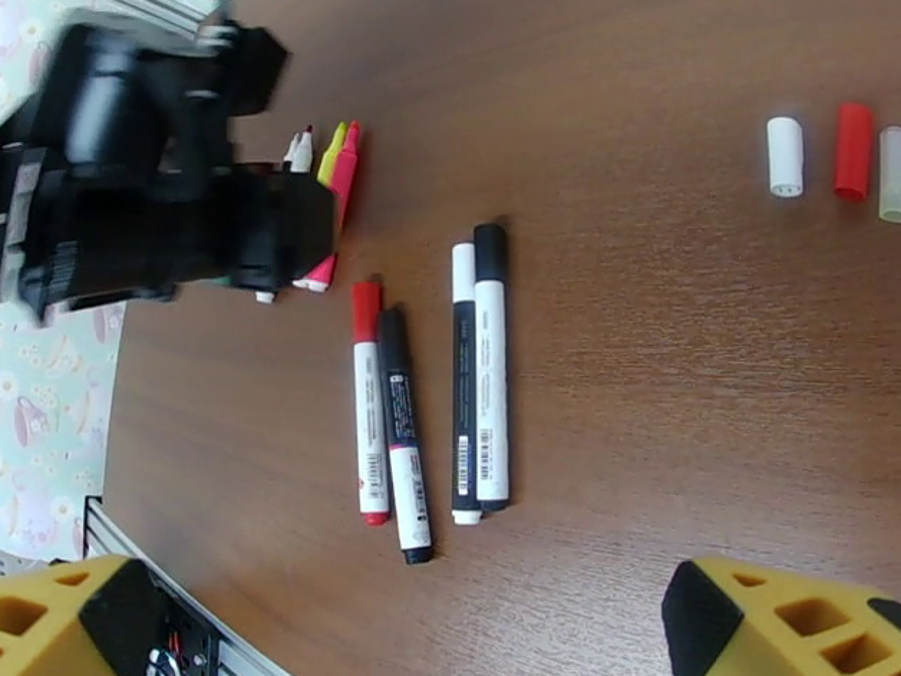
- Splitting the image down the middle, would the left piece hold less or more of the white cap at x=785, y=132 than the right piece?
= less
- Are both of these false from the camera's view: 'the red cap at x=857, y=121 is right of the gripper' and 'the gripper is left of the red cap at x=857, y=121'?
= no
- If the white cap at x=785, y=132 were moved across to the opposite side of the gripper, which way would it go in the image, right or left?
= left
